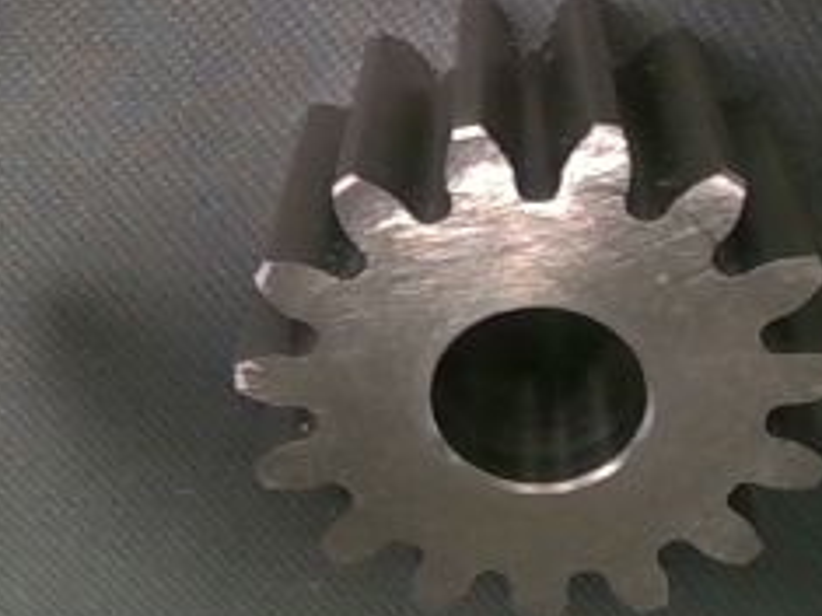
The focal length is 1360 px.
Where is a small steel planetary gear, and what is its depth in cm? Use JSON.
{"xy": [540, 267], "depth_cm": 8.7}
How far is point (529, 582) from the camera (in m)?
0.10
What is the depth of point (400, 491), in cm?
9.5
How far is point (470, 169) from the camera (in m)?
0.08
